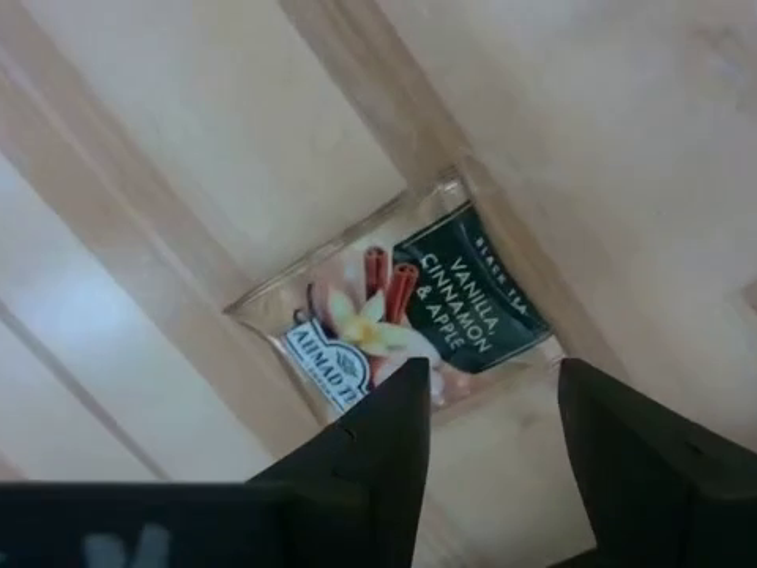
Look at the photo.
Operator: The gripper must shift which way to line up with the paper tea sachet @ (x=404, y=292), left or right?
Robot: left
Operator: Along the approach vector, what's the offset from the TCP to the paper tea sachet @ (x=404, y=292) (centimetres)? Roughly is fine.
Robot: 4
